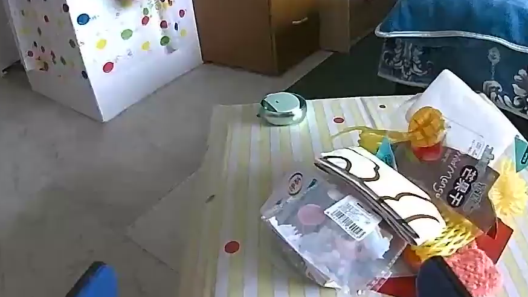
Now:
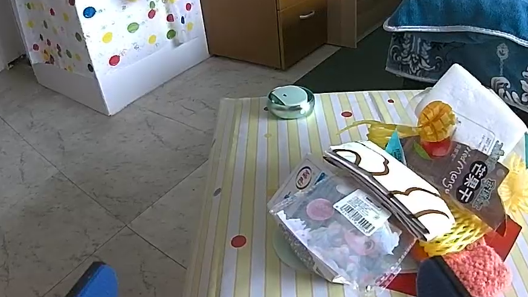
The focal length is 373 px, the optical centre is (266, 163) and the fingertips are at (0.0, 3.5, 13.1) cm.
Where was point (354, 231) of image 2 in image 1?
[344, 236]
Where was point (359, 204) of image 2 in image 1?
[350, 209]
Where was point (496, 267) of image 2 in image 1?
[487, 269]
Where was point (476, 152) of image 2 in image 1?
[466, 156]
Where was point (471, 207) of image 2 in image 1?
[461, 211]
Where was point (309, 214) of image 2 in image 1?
[300, 220]
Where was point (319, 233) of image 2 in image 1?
[311, 238]
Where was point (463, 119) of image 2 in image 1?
[453, 124]
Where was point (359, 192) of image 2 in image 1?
[350, 198]
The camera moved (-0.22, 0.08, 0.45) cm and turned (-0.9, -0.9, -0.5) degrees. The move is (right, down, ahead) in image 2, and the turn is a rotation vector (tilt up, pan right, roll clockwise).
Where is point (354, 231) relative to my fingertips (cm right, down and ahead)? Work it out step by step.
Match in image 1: (344, 236)
Lens distortion: small
Without the rotation = (344, 236) rotated by (0.9, 0.9, 0.5) degrees = (349, 231)
Parallax in x = 349 - 354 = -5 px, too small to triangulate
Depth ~ 25.0 cm
Right of the camera ~ 6.1 cm
Down from the camera ~ 4.7 cm
From the fingertips = (right, down, depth) - fingertips = (6.1, 4.7, 25.0) - (0.0, 3.5, 13.1) = (6.1, 1.2, 11.9) cm
Between the fingers? no
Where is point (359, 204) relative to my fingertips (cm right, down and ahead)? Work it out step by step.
Match in image 1: (350, 209)
Lens distortion: small
Without the rotation = (350, 209) rotated by (0.9, 0.9, 0.5) degrees = (356, 204)
Parallax in x = 356 - 359 = -3 px, too small to triangulate
Depth ~ 26.7 cm
Right of the camera ~ 6.9 cm
Down from the camera ~ 3.0 cm
From the fingertips = (right, down, depth) - fingertips = (6.9, 3.0, 26.7) - (0.0, 3.5, 13.1) = (6.9, -0.5, 13.6) cm
Between the fingers? no
